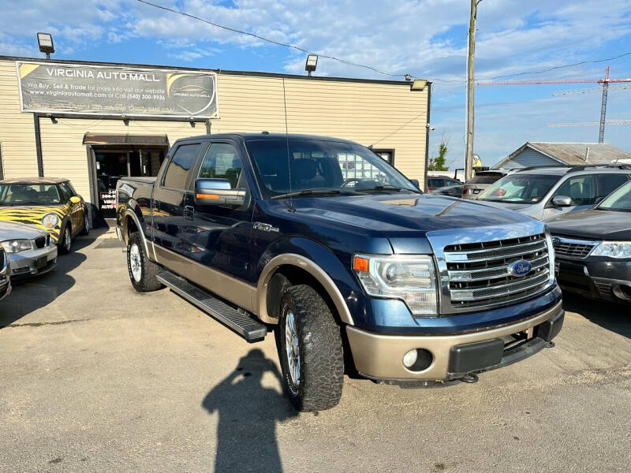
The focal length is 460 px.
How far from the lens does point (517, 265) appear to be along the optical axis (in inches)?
115

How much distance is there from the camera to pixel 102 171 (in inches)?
543

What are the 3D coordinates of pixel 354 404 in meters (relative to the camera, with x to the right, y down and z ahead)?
(0.28, 1.19, 3.29)

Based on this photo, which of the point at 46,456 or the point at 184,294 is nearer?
the point at 46,456

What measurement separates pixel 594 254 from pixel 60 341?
17.6 feet

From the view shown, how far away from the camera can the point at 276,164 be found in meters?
3.96

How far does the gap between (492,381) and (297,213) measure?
2.02m

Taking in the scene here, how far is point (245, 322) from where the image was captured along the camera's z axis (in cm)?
363

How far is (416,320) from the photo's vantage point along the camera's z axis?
262 centimetres

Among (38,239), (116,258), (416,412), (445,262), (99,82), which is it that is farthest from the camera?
(99,82)

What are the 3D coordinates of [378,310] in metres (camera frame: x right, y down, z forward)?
(0.36, 0.41, 2.60)

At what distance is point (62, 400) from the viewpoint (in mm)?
3312

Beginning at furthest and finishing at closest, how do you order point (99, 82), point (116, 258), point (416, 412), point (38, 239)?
point (99, 82) > point (116, 258) > point (38, 239) > point (416, 412)

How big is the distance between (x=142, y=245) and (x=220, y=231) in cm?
231

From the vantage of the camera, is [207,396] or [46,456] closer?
[46,456]

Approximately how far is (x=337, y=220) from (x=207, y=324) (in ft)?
8.52

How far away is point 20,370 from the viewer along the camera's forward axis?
3.82m

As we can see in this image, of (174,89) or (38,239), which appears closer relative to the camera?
(38,239)

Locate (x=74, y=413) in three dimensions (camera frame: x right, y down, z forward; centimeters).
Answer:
(-164, 120, 314)

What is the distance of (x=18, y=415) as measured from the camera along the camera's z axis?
3.12 metres

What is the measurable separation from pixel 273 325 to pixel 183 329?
1238mm

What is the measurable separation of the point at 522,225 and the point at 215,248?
2494 millimetres

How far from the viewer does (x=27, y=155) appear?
41.3ft
